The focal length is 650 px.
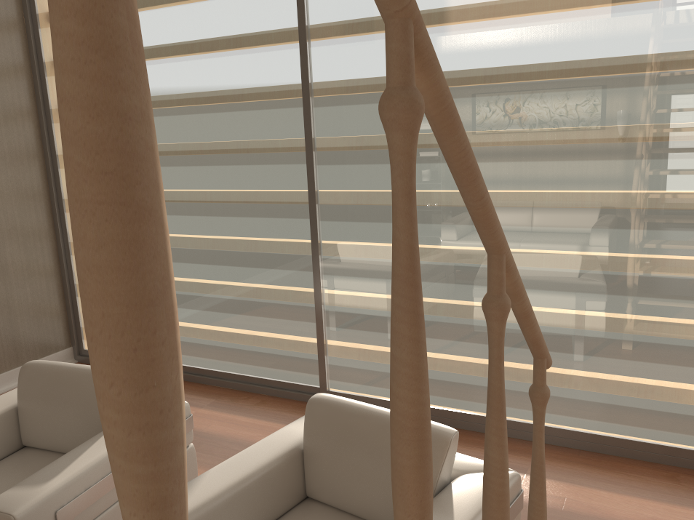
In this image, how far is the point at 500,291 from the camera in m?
1.13

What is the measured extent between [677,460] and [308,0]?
3.00 meters

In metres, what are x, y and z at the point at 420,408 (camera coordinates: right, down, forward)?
(0.09, 0.18, 0.77)

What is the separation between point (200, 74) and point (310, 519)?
110 inches

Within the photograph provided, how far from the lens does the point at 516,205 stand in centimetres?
320

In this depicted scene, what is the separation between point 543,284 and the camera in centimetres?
322

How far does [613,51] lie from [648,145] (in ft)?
1.46

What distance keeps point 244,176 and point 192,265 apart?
754 mm

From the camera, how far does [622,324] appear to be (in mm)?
3086

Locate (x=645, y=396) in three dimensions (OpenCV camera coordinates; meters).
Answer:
(1.44, 0.66, 3.10)

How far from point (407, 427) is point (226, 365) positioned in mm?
3694

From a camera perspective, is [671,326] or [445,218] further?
[445,218]

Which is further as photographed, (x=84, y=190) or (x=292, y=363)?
(x=292, y=363)

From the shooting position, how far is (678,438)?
10.1 feet

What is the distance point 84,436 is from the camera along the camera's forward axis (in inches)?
104

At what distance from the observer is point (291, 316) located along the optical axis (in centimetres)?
400

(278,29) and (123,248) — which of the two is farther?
(278,29)

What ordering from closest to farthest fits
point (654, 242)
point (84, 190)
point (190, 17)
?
point (84, 190) < point (654, 242) < point (190, 17)

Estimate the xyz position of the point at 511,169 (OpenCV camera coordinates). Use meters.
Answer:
(0.81, -0.44, 3.18)

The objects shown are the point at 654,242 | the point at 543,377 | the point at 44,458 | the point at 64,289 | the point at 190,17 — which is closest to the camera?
the point at 543,377

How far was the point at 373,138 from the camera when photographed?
348 centimetres

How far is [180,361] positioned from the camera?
38 cm

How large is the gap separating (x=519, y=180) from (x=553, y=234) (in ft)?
1.03
